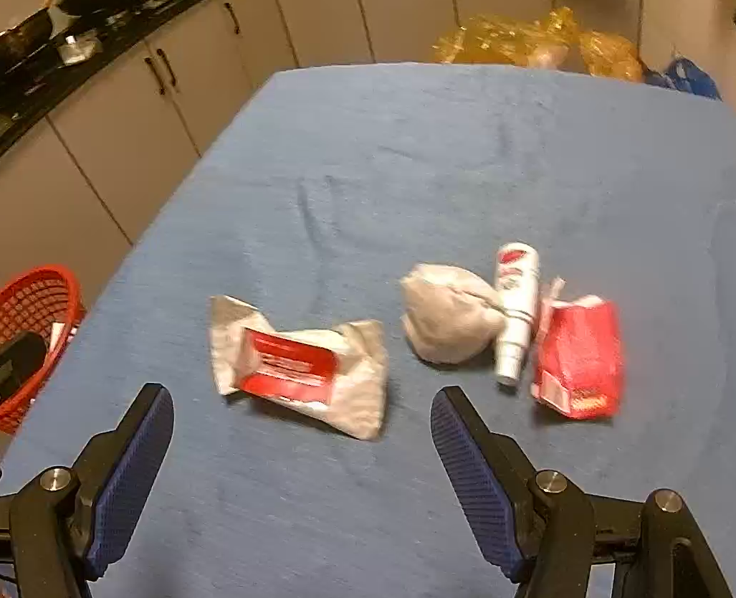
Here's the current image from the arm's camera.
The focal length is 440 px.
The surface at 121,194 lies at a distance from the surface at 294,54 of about 42.8 inches.
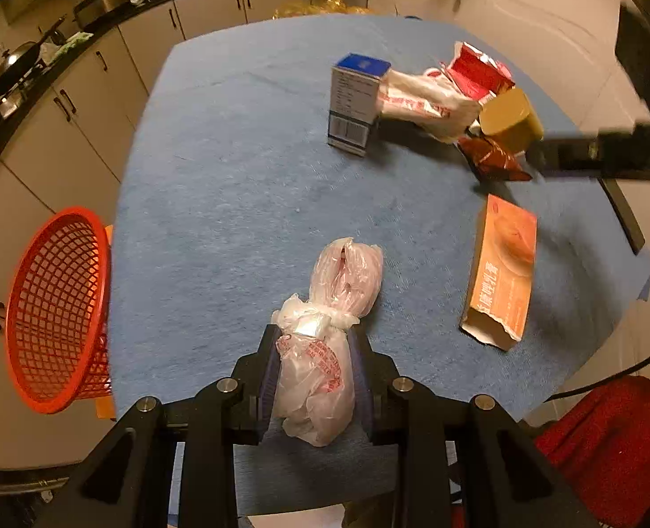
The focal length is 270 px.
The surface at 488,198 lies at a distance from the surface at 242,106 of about 9.8 inches.
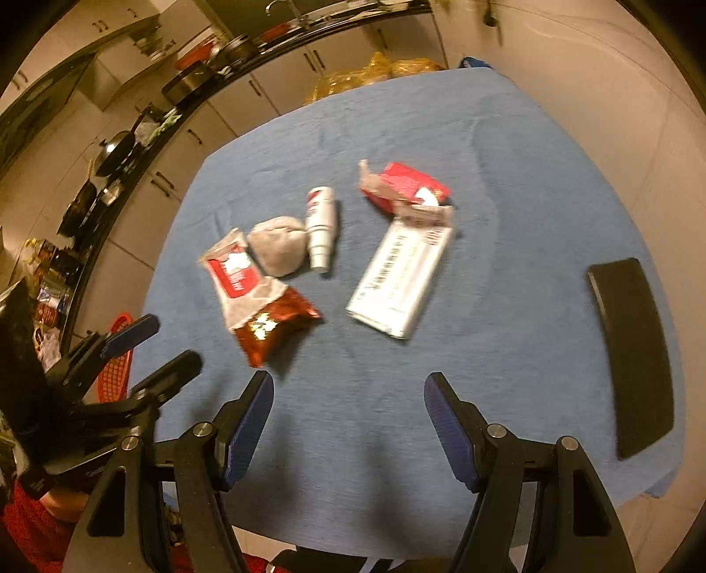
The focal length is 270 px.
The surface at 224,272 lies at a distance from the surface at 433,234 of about 8.3 inches.
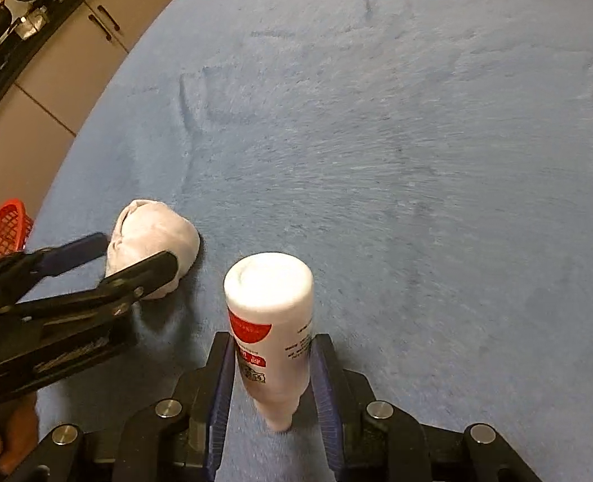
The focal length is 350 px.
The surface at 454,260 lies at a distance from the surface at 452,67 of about 6.5 inches.
